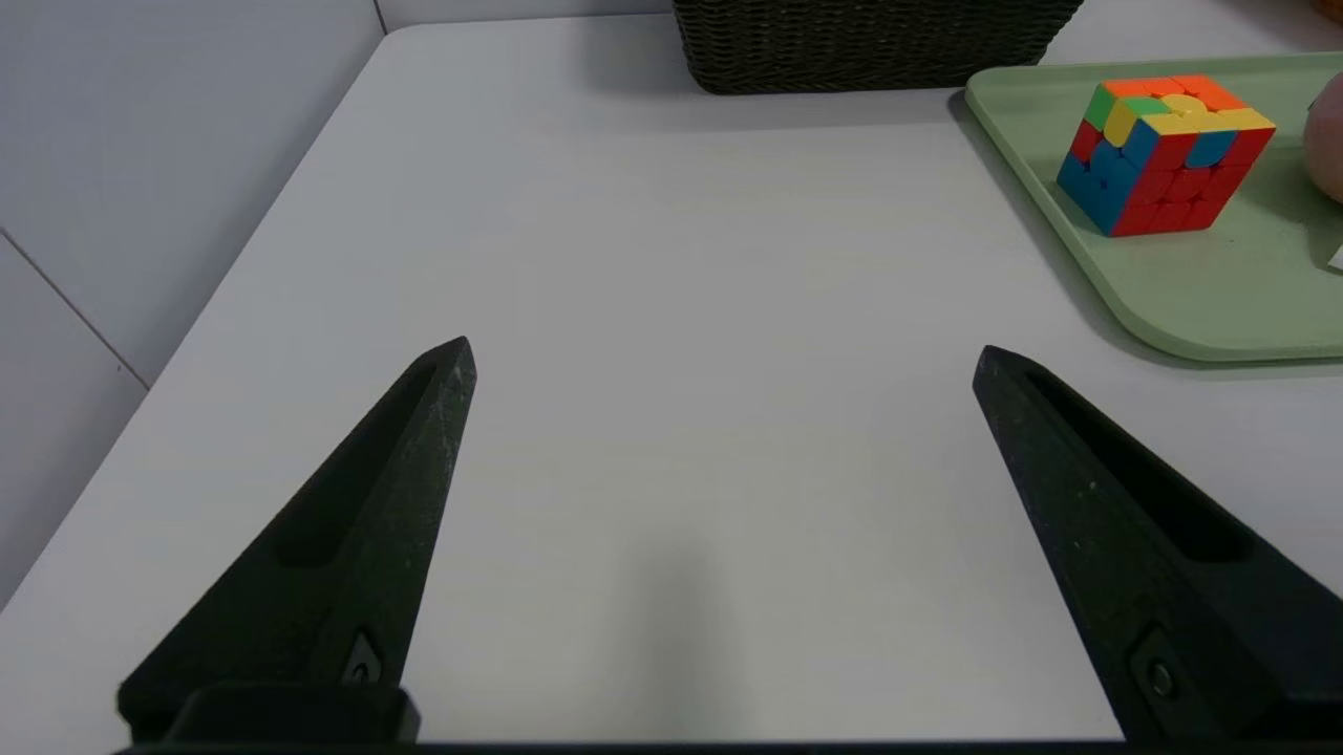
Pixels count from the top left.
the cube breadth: 3.2 inches.
